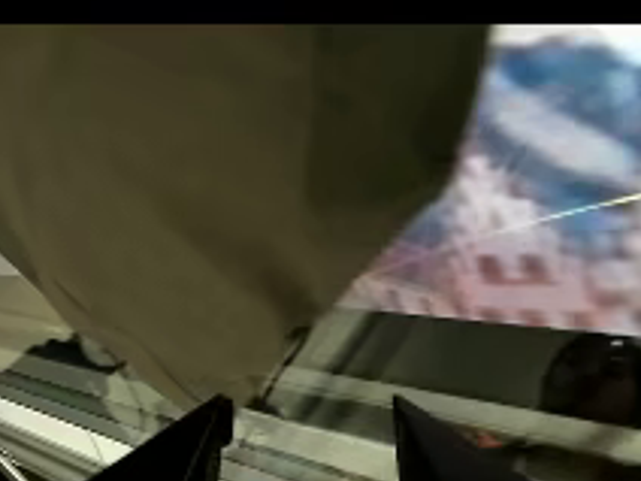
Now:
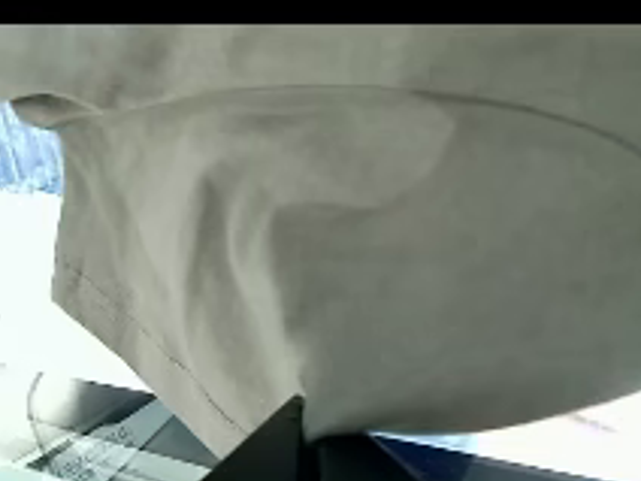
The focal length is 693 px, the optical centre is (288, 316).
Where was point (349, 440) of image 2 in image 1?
on the gripper
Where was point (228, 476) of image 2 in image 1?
on the gripper
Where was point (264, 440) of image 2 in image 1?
on the gripper
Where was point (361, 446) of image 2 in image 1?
on the gripper
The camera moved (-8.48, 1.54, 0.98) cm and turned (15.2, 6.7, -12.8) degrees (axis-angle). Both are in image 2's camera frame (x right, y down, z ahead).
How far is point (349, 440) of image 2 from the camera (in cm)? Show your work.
Match in image 1: it moves with the camera, so can't triangulate
Depth by eye ≈ 16.1 cm
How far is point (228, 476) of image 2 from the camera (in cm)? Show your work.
Match in image 1: it moves with the camera, so can't triangulate
Depth by eye ≈ 14.0 cm
